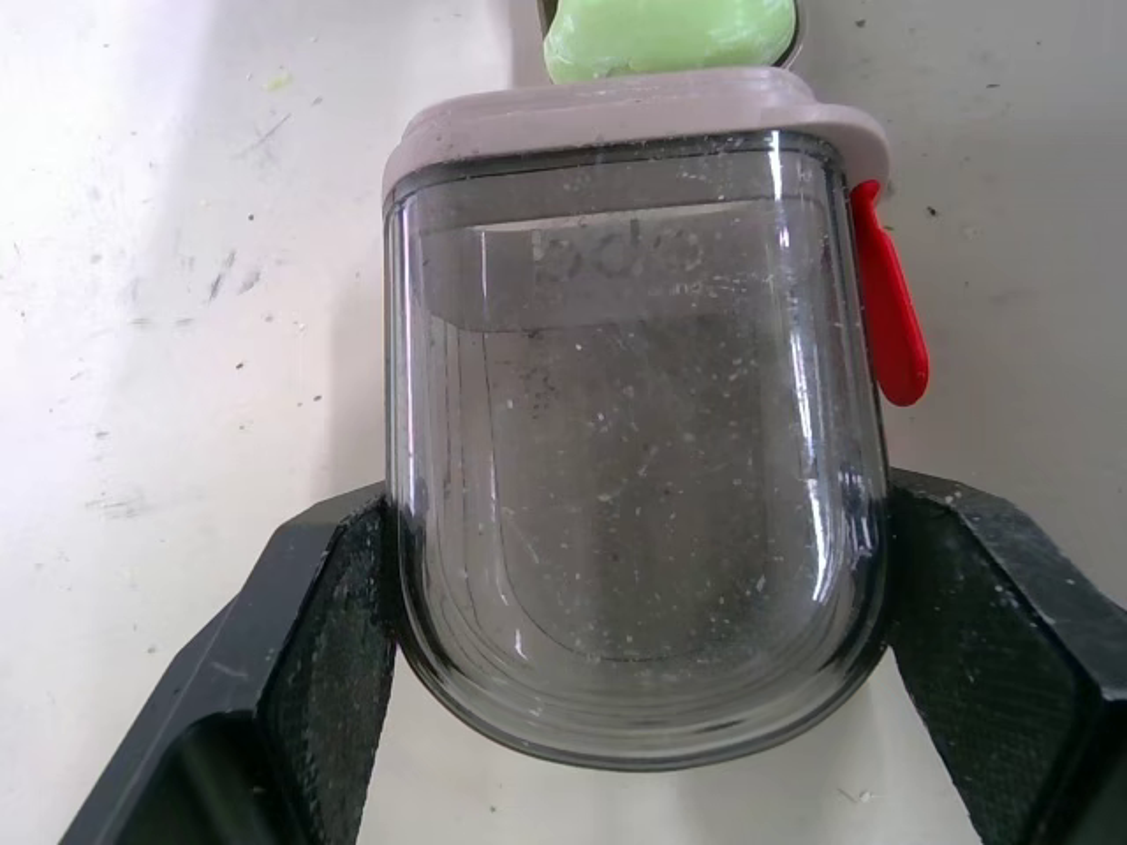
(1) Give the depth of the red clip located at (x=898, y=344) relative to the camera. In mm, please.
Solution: About 91 mm.
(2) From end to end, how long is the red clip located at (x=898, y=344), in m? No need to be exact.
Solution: My estimate is 0.03 m.
